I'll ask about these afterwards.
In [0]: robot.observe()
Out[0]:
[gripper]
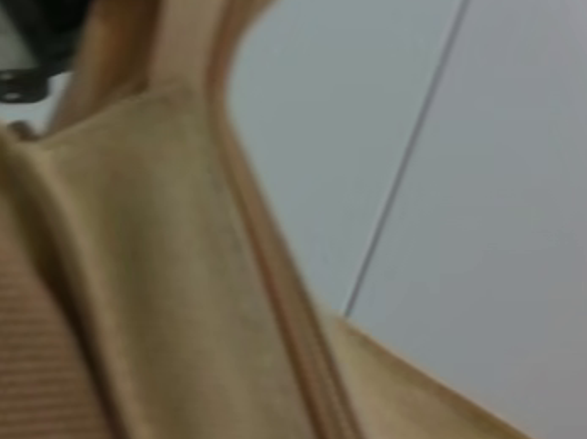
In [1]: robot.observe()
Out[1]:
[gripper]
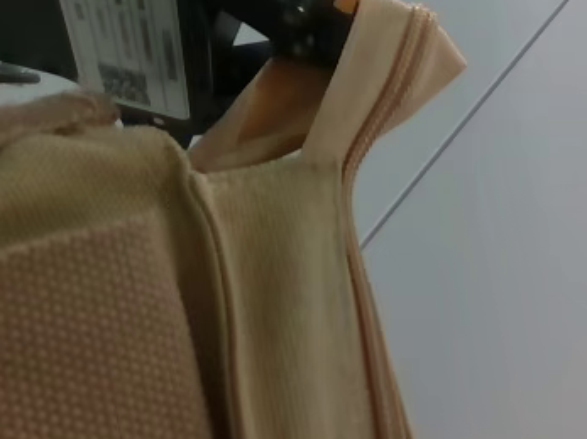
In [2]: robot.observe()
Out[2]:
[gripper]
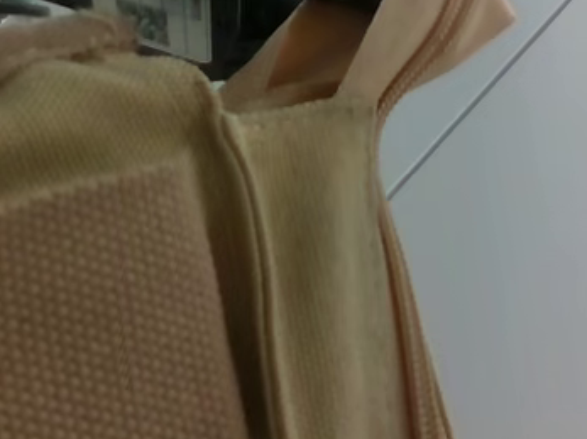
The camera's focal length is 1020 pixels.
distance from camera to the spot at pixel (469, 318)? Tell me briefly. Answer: 53 cm.
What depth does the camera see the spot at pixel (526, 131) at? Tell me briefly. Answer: That's 58 cm.
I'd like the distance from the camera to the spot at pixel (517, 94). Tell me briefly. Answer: I'd say 60 cm.
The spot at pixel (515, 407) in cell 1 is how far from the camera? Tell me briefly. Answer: Roughly 52 cm from the viewpoint.
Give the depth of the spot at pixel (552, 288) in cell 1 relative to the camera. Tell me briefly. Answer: Roughly 55 cm.
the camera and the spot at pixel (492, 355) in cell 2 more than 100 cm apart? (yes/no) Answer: no
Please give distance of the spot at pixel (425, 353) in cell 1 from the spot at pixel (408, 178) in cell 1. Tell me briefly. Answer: Around 11 cm, point to point.
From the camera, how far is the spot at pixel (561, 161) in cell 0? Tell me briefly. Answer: 49 cm from the camera.
